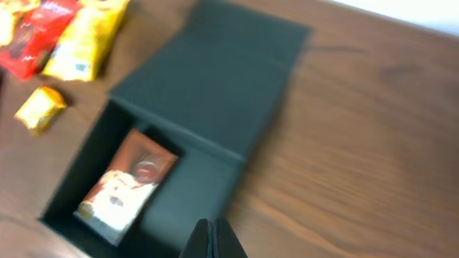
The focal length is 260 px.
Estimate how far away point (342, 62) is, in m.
0.381
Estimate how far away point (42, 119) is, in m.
0.421
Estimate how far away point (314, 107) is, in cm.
37.4
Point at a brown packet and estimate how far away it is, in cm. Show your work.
Position in the image: (108, 211)
Opposite edges: (95, 230), (155, 142)
Span in the image = √((155 - 95)² + (230 - 142)²) = 107 px
Physical span ≈ 14.6 cm
Depth = focal length × physical span / span in the image = 260 × 14.6 / 107 = 35.5 cm
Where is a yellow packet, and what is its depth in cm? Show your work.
Position in the image: (82, 48)
Opposite edges: (67, 28), (109, 48)
Span in the image = √((109 - 67)² + (48 - 28)²) = 47 px
Physical span ≈ 7.8 cm
Depth = focal length × physical span / span in the image = 260 × 7.8 / 47 = 43.1 cm
